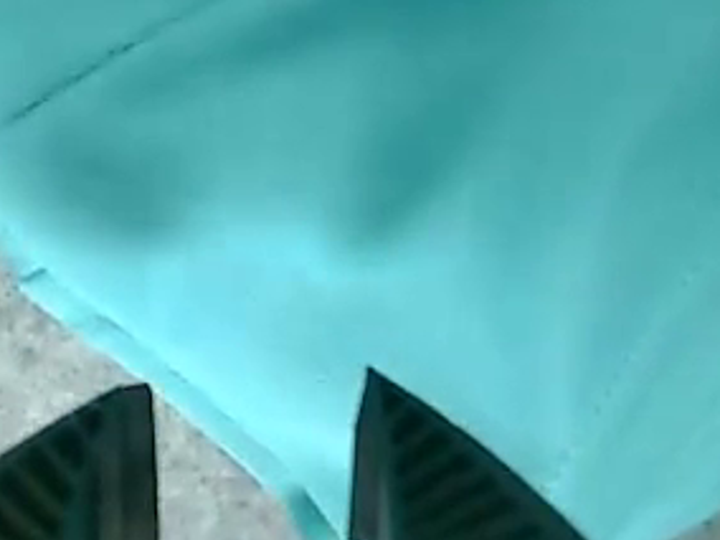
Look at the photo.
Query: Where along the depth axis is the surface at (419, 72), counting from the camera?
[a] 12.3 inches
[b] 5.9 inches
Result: [b] 5.9 inches
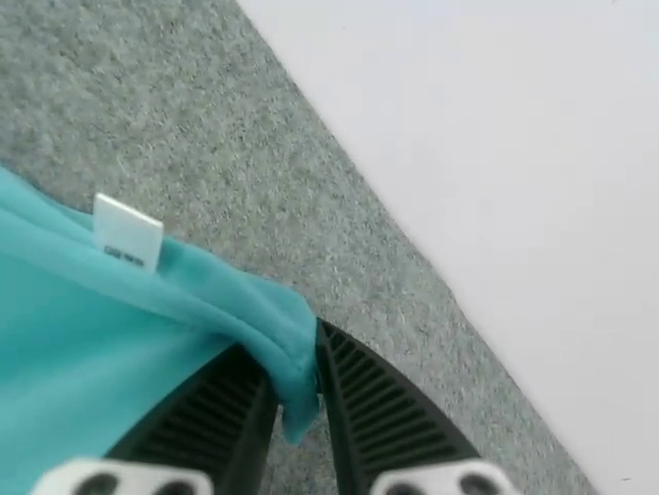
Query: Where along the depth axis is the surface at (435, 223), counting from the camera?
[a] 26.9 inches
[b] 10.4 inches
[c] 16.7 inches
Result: [b] 10.4 inches
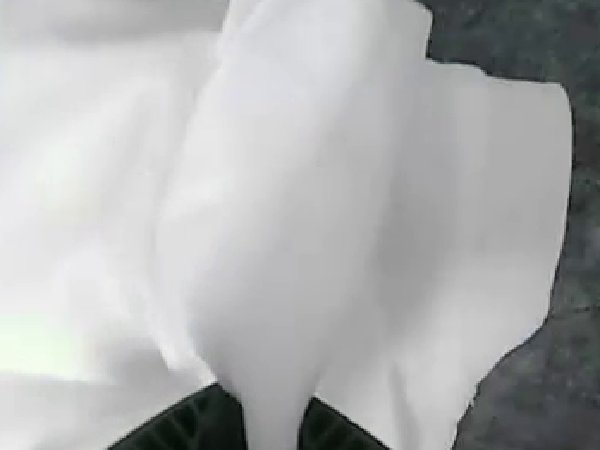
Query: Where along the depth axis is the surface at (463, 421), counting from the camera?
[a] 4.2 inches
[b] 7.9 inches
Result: [b] 7.9 inches
